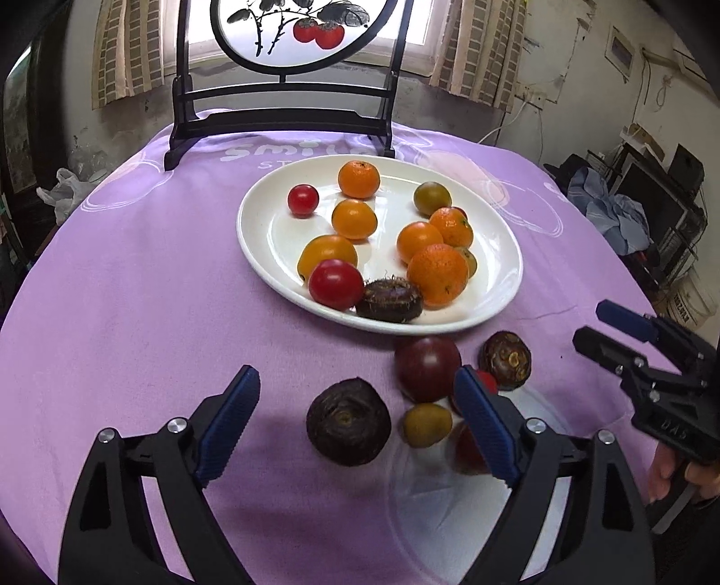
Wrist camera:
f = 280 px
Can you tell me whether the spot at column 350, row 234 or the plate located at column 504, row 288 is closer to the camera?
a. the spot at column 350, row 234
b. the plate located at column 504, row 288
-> b
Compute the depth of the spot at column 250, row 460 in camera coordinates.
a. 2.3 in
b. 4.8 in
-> b
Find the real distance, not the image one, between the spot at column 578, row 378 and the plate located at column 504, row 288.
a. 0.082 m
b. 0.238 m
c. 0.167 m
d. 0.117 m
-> d
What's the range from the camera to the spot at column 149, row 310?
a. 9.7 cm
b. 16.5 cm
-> b
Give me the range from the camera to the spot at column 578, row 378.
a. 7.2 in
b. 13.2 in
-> a
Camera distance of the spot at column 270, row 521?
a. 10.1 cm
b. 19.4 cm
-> a
